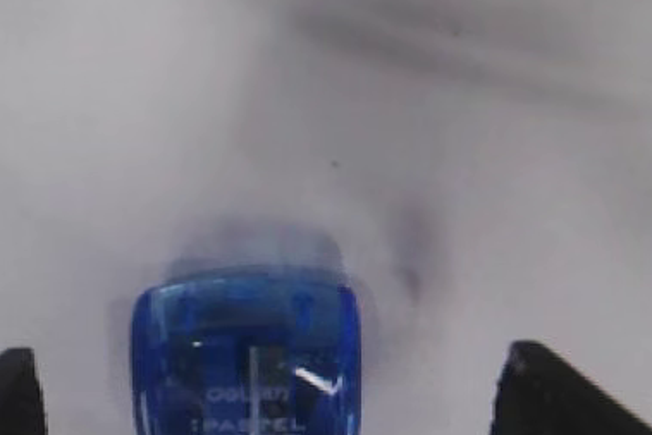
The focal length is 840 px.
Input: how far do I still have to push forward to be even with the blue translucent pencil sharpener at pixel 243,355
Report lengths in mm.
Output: Roughly 8 millimetres
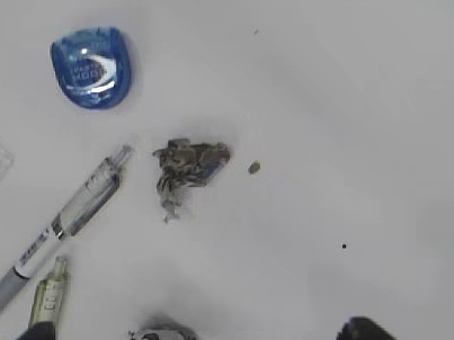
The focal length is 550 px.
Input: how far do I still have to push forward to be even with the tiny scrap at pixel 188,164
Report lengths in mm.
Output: Roughly 167 millimetres
